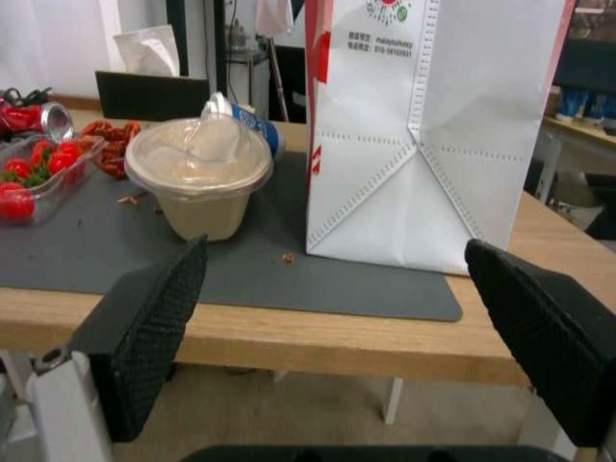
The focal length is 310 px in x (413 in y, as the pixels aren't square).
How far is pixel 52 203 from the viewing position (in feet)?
1.178

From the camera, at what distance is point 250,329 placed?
24.2 cm

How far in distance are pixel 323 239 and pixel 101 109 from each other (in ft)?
2.251

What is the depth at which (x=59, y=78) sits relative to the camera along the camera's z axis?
786 millimetres

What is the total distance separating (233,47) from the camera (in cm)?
186.8

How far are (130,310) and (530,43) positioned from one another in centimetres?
30.1

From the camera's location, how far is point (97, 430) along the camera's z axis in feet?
0.214

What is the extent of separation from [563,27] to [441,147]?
10.8 centimetres

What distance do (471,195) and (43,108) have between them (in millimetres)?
642

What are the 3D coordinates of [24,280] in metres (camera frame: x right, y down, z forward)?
(-0.248, 0.031, 0.270)

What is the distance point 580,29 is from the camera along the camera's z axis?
3.693ft

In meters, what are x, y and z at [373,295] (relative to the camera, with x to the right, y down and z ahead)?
(0.058, 0.043, 0.283)

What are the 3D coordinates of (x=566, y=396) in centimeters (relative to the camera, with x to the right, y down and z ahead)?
(6.2, 3.0, 7.4)

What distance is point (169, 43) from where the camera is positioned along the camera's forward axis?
72.8 centimetres

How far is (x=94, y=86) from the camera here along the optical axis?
790mm

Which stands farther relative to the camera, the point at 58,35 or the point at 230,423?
the point at 230,423

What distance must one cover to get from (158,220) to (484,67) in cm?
35.4

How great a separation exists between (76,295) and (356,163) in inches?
10.16

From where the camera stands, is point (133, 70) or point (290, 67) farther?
point (290, 67)

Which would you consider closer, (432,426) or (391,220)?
(391,220)

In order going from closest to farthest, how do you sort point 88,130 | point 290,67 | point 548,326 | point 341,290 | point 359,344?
1. point 548,326
2. point 359,344
3. point 341,290
4. point 88,130
5. point 290,67

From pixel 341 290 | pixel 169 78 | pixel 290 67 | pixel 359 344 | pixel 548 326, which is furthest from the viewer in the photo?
pixel 290 67

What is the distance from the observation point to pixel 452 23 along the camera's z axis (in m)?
0.253
